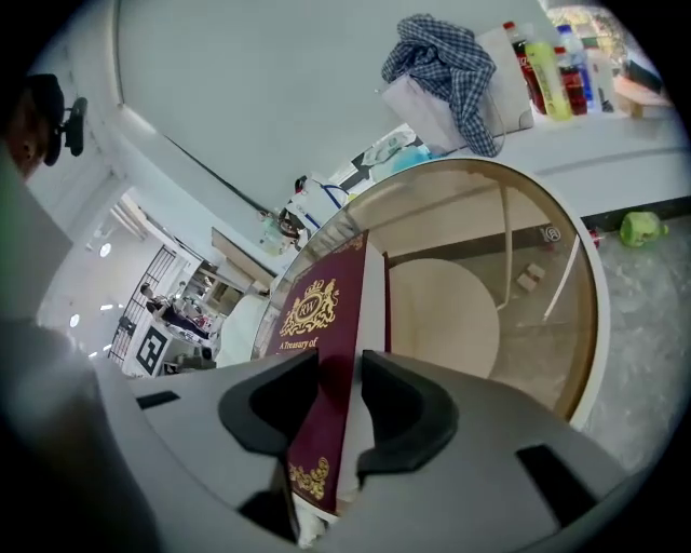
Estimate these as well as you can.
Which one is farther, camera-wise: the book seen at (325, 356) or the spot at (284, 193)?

the spot at (284, 193)

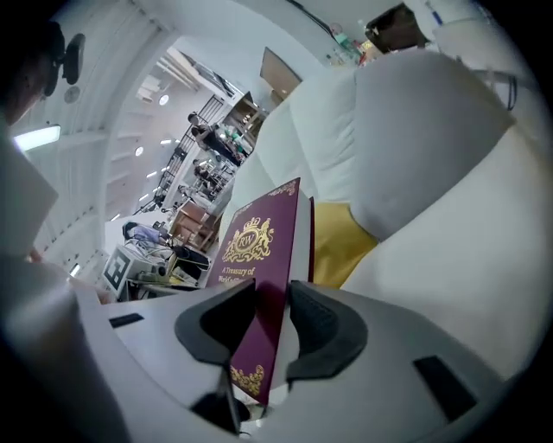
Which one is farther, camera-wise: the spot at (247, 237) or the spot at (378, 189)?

the spot at (378, 189)

